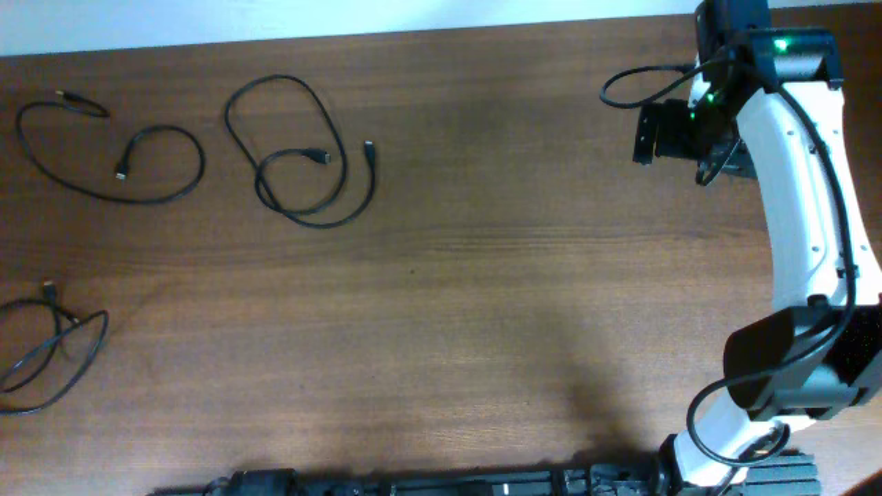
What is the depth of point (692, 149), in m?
0.670
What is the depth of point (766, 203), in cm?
50.2
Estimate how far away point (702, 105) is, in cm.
61.1
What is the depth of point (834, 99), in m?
0.482
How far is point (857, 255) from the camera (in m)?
0.442
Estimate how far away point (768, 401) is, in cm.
47.7
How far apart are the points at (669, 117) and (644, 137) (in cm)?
3.3
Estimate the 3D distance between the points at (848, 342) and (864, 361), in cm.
1.8
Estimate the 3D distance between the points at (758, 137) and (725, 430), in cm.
26.9
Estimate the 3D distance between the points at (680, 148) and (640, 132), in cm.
4.9
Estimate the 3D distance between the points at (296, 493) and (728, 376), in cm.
46.8
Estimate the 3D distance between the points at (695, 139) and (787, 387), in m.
0.285
